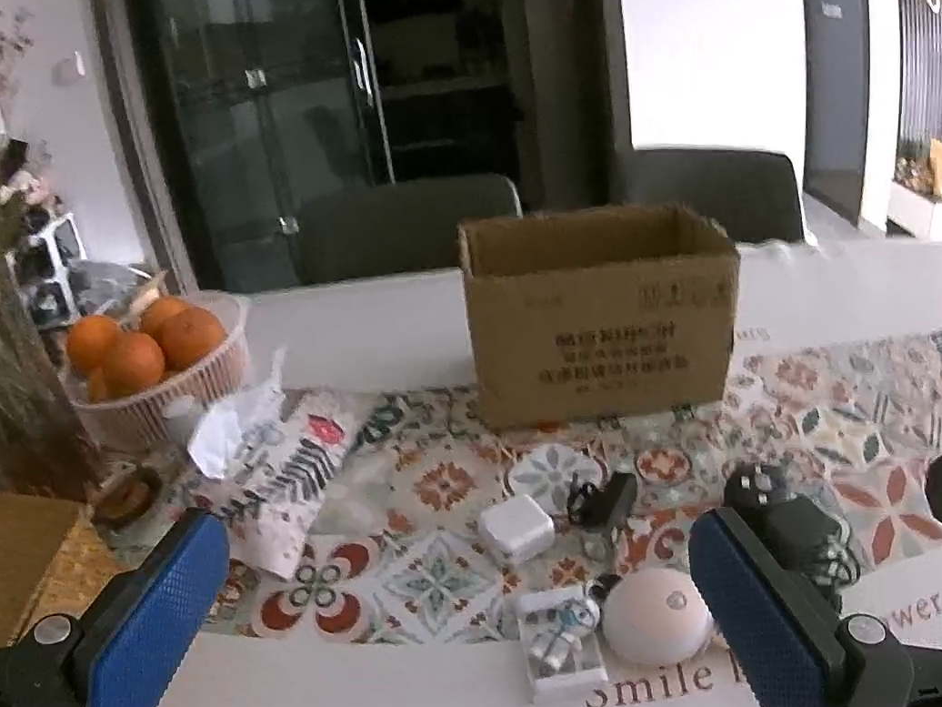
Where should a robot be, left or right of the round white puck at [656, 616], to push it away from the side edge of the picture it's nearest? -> right
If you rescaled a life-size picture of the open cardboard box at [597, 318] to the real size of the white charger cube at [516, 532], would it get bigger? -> no
